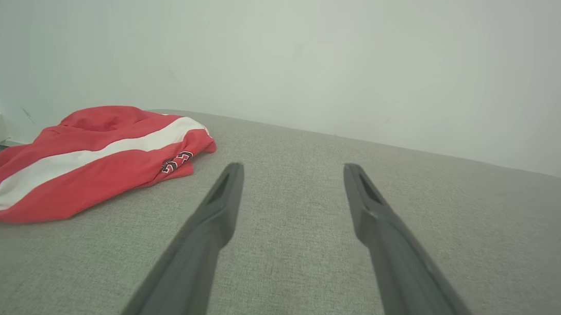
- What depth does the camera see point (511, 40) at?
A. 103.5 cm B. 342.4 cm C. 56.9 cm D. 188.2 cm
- C
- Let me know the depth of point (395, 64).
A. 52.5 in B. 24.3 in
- B
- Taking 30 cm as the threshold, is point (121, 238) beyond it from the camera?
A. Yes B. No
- B
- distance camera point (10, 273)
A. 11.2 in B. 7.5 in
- B
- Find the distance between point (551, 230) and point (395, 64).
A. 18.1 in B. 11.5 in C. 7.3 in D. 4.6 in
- A
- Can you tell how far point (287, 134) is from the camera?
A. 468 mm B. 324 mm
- A
